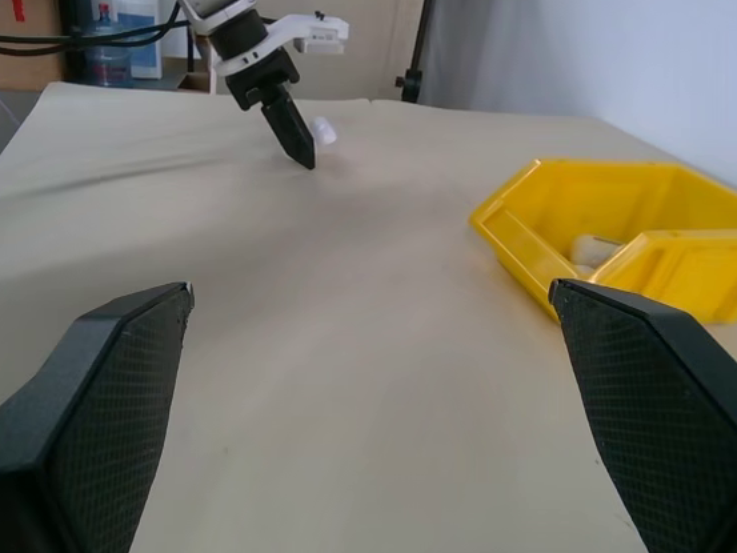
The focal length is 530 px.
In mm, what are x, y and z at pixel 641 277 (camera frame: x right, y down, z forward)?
(163, 1, 319)

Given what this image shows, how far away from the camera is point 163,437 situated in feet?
0.279

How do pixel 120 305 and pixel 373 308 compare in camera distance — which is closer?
pixel 120 305

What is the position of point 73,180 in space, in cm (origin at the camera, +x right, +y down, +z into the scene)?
(-25.4, -8.3, 44.1)

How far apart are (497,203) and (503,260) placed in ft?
0.153

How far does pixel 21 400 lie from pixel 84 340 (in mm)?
11

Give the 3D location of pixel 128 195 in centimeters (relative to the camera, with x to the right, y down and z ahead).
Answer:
(-20.0, -6.8, 43.1)

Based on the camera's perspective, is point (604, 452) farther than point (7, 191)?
No

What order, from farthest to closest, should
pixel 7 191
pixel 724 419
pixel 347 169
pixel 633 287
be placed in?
pixel 347 169 > pixel 7 191 > pixel 633 287 > pixel 724 419

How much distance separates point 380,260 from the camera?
1.286ft

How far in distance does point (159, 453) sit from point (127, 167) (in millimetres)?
457

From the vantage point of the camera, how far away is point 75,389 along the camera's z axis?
0.061 m

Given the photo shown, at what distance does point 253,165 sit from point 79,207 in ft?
0.564

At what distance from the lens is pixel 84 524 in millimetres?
60

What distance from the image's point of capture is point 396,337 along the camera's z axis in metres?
0.313

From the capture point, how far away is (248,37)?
42.4 centimetres

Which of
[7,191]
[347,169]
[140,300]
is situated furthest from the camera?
[347,169]

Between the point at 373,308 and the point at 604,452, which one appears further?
the point at 373,308

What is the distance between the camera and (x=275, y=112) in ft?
1.546

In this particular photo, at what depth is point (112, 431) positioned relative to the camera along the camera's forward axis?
0.218ft

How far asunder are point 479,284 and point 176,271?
0.208 m

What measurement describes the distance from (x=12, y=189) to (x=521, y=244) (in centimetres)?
40.0

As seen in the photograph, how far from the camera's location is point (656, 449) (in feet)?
0.238
